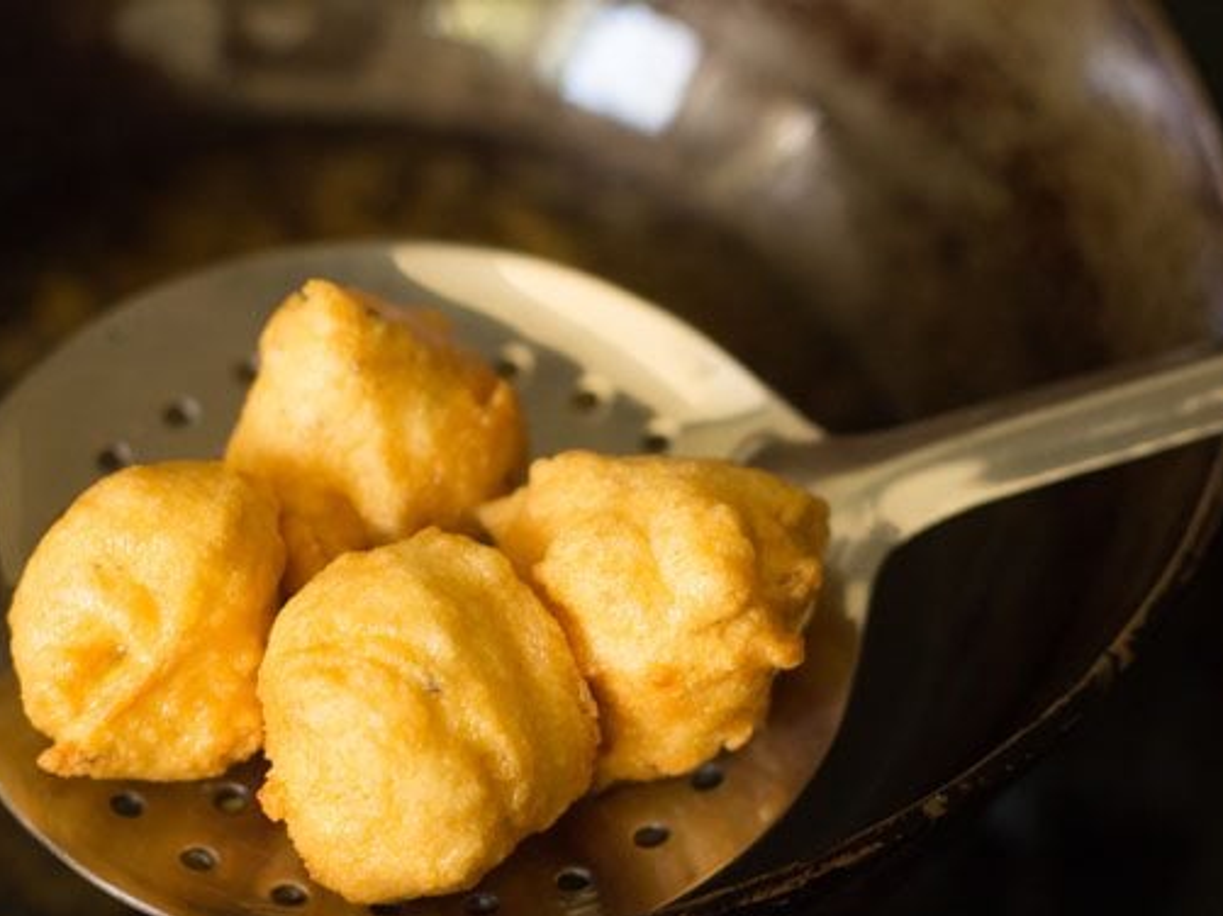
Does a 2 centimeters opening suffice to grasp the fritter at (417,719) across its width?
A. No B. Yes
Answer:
A. No
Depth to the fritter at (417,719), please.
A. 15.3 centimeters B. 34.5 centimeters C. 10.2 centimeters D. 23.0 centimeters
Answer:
B. 34.5 centimeters
